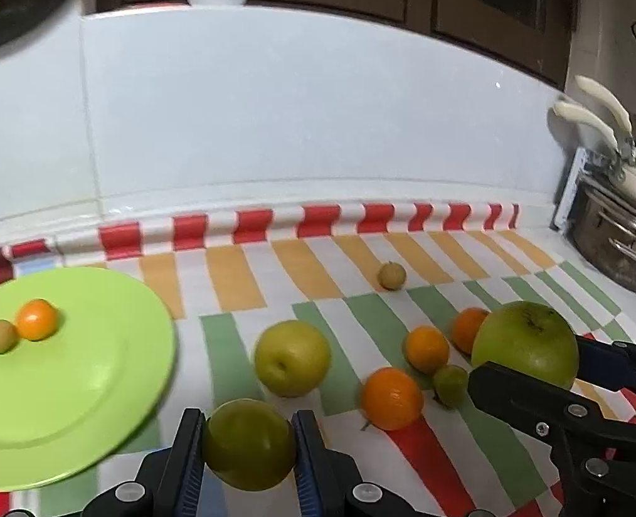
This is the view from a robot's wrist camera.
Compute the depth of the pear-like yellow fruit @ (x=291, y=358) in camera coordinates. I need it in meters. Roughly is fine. I'd say 0.22 m.
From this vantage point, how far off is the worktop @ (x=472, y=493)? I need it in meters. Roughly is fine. Depth: 0.19 m.
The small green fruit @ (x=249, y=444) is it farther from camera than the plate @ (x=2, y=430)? no
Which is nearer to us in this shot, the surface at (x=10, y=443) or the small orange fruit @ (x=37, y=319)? The surface at (x=10, y=443).
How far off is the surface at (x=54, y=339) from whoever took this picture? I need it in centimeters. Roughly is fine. Looks like 24 cm.
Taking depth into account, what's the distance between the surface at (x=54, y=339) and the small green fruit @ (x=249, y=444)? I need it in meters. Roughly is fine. My estimate is 0.24 m.
